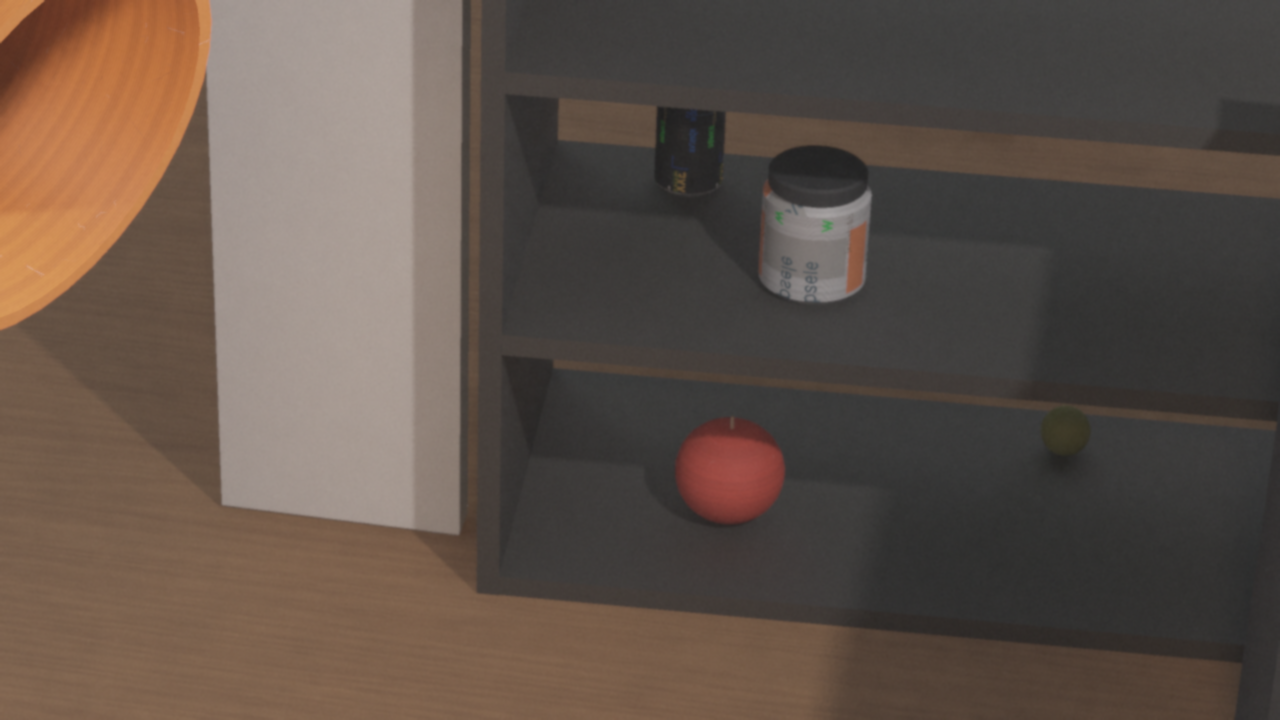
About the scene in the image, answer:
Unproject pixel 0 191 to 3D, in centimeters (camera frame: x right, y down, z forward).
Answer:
(-11.5, -3.0, 65.9)

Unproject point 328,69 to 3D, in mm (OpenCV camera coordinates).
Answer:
(-222, -207, 2611)

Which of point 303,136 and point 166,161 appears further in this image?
point 303,136

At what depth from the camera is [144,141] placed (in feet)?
2.157

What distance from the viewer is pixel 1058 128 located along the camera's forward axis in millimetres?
2485

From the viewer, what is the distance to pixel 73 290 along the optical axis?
3.101 m

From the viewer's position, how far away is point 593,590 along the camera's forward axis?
272.8cm

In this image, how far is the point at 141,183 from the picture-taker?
65.8cm

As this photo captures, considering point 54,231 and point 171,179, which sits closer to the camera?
point 54,231

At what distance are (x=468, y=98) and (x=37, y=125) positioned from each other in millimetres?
1973

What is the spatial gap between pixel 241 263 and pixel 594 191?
0.931 ft

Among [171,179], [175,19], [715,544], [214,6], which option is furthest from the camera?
[171,179]

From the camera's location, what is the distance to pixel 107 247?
0.658m

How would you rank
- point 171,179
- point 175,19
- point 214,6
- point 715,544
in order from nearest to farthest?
point 175,19 < point 214,6 < point 715,544 < point 171,179

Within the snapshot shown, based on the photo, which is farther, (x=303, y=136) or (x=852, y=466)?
(x=852, y=466)

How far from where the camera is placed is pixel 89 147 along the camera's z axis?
25.99 inches

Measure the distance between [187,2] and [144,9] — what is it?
0.041 feet

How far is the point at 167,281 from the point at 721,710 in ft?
2.446

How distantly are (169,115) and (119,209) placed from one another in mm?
19

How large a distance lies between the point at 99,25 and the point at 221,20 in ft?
6.461

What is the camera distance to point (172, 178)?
327.3 centimetres

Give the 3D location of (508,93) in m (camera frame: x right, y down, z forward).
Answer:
(-0.090, -0.183, 2.519)

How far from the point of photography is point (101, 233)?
0.656 meters
